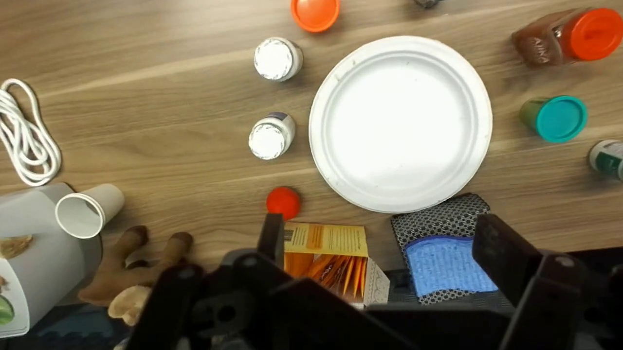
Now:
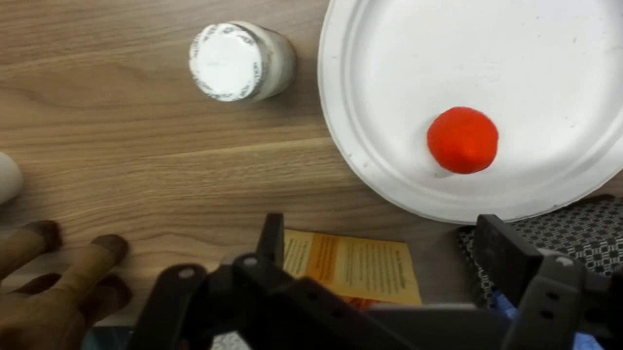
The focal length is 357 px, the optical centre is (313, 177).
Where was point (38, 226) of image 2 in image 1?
[136, 229]
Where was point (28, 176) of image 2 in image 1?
[128, 198]
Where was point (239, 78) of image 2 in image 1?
[273, 149]
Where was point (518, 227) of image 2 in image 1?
[420, 213]
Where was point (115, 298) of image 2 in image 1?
hidden
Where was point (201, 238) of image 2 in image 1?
[240, 231]
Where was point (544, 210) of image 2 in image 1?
[434, 203]
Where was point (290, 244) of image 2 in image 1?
[296, 230]
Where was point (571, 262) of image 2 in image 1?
on the gripper
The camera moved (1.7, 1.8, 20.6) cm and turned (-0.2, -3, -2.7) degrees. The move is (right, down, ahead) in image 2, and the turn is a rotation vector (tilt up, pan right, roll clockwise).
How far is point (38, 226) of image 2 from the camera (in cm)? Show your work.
In image 1: (136, 229)
Lens distortion: small
Without the rotation = (136, 229) rotated by (0.2, 3, 2.7) degrees = (157, 219)
Shift in x = 157 − 38 = 119 px
Pixels from centre = 157 − 313 = -156 px
Depth = (focal length × move right − pixels from centre × move ahead) / shift = (357 × 1.7 − (-156) × 20.6) / 119 = (606.9 − (-3213.6)) / 119 = 3820.5 / 119 = 32.1 cm
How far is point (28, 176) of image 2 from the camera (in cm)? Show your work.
In image 1: (128, 198)
Lens distortion: small
Without the rotation = (128, 198) rotated by (0.2, 3, 2.7) degrees = (150, 188)
Shift in x = 150 − 28 = 122 px
Pixels from centre = 150 − 313 = -163 px
Depth = (focal length × move right − pixels from centre × move ahead) / shift = (357 × 1.7 − (-163) × 20.6) / 122 = (606.9 − (-3357.8)) / 122 = 3964.7 / 122 = 32.5 cm
